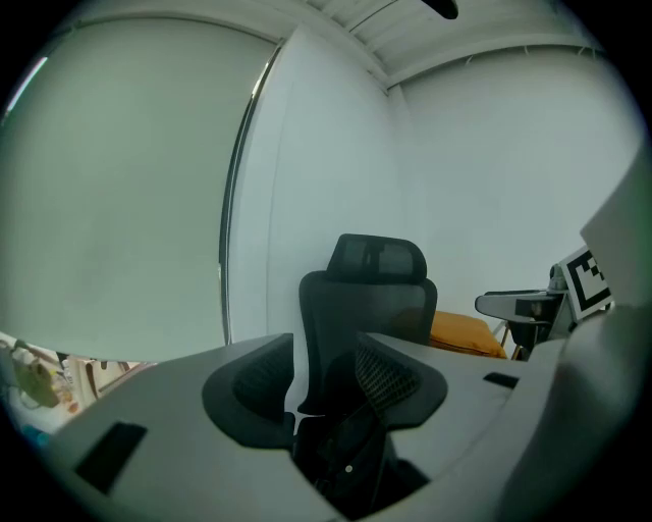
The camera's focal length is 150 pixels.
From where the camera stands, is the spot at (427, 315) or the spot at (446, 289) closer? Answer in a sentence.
Between the spot at (427, 315) and the spot at (446, 289), the lens is nearest to the spot at (427, 315).

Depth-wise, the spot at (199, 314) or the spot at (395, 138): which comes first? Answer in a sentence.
When the spot at (199, 314) and the spot at (395, 138) are compared by distance to the camera, the closer is the spot at (199, 314).

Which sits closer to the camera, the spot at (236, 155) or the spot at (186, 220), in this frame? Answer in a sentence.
In the comparison between the spot at (236, 155) and the spot at (186, 220), the closer to the camera is the spot at (186, 220).

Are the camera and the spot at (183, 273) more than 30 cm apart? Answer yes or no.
Yes.

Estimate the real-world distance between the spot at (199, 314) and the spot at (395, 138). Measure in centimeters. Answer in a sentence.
The spot at (199, 314) and the spot at (395, 138) are 195.7 cm apart.

